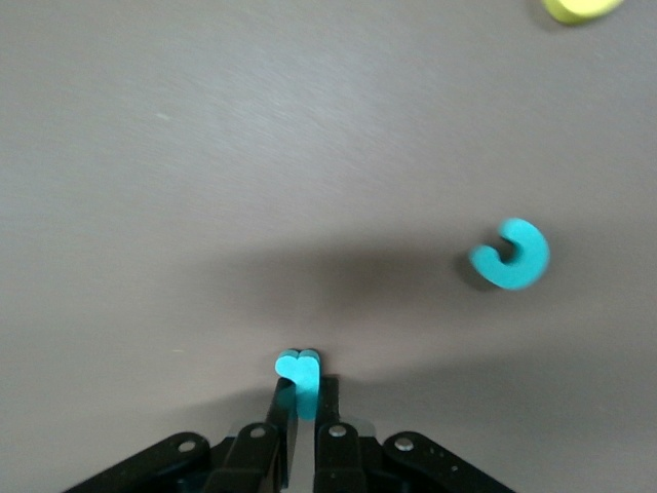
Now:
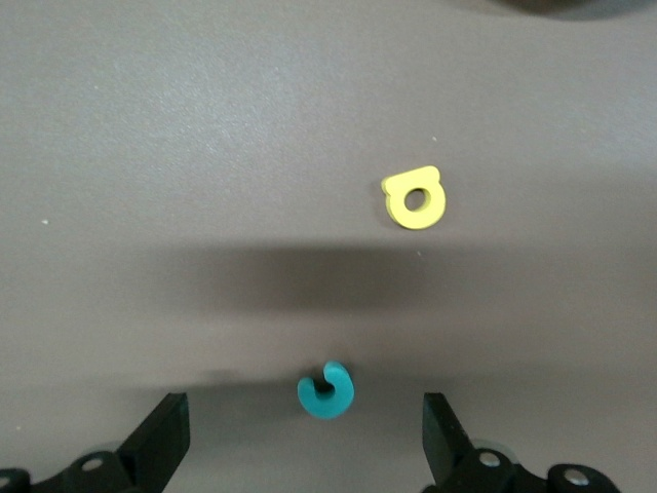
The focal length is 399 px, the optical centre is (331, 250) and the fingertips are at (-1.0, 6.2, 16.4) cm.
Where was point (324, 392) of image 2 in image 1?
[507, 258]
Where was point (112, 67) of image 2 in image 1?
out of view
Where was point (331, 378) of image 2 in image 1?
[512, 234]
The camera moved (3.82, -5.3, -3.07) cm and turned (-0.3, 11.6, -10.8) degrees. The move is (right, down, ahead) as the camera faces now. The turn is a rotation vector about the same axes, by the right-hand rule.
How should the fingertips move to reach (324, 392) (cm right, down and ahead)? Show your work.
Match in image 1: (507, 258)
Lens distortion: small
With the camera's turn undone = (507, 258) rotated by (0.3, -11.6, 10.8) degrees = (414, 279)
Parallax in y = 279 - 392 = -113 px
Pixels from centre = 279 - 250 = 29 px
Depth = (focal length × move down - pixels from centre × move ahead) / parallax = (399 × (-5.3) - 29 × (-3.07)) / (-113) = (-2114.7 - (-89.03)) / (-113) = -2025.67 / (-113) = 17.9 cm
Right of the camera = (x - centre x) × depth / focal length = (324 - 331) × 17.9 / 399 = -0.3 cm
Down from the camera = (y - centre y) × depth / focal length = (392 - 250) × 17.9 / 399 = 6.4 cm
Offset = (right, down, depth) - fingertips = (-0.3, 6.4, 17.9) - (-1.0, 6.2, 16.4) = (0.7, 0.2, 1.5) cm
Is that point where the fingertips would close? maybe
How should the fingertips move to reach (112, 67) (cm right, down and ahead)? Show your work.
Match in image 1: out of view, so can't triangulate
Depth ≈ 15.7 cm
Right of the camera = (x - centre x) × depth / focal length = (112 - 331) × 15.7 / 399 = -8.6 cm
Down from the camera = (y - centre y) × depth / focal length = (67 - 250) × 15.7 / 399 = -7.2 cm
Offset = (right, down, depth) - fingertips = (-8.6, -7.2, 15.7) - (-1.0, 6.2, 16.4) = (-7.6, -13.4, -0.7) cm
Is that point where the fingertips would close? no
